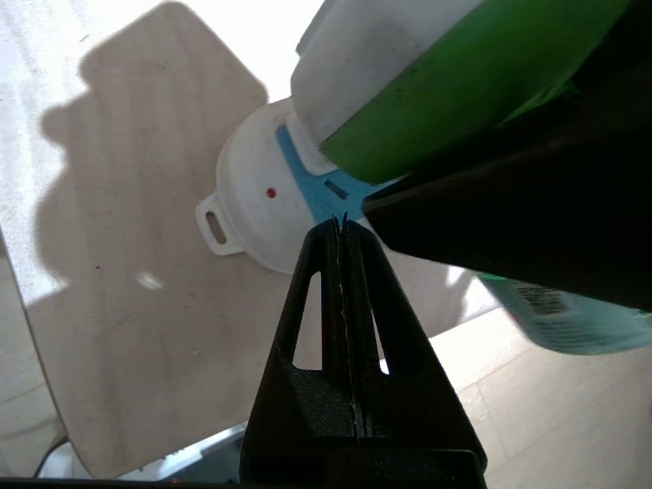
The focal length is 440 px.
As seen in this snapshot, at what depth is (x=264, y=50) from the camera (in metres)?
0.169

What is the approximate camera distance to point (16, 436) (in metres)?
0.677

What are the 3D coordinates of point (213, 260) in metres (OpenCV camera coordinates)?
(-0.040, 0.006, 0.156)

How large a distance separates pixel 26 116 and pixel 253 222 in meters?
0.082

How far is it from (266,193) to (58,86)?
81 mm

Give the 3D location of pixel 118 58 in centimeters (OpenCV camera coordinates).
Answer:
(-7.2, -6.4, 14.9)

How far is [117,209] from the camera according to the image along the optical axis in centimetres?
14.4

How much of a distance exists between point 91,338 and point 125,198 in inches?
1.86

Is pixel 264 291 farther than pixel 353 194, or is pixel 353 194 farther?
pixel 264 291

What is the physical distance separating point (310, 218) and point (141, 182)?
6.2 centimetres

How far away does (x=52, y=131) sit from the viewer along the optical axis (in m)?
0.138

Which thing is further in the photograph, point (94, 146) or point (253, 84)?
point (253, 84)

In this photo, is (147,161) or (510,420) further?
(510,420)

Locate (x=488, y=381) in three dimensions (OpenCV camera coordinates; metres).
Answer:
(0.370, 0.313, 1.024)

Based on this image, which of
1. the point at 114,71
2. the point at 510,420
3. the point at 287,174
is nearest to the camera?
the point at 287,174

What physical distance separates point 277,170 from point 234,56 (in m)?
0.065

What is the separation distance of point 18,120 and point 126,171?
3.6cm

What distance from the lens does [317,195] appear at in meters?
0.128

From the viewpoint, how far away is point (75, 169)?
0.139 meters

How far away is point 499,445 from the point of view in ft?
3.326

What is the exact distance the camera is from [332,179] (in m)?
0.127

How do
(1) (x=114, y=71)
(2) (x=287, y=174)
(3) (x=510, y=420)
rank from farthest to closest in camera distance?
(3) (x=510, y=420)
(1) (x=114, y=71)
(2) (x=287, y=174)

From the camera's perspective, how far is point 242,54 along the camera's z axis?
0.166m
